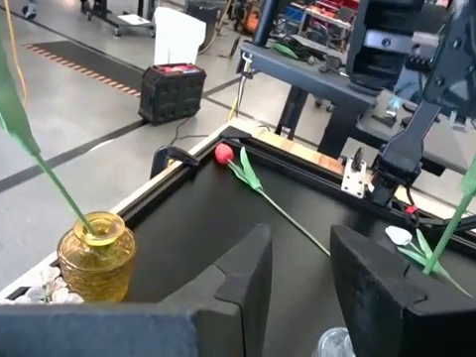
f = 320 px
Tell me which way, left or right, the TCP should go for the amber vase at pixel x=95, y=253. Left, no doubt.
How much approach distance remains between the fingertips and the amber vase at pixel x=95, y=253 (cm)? About 17.5 centimeters.
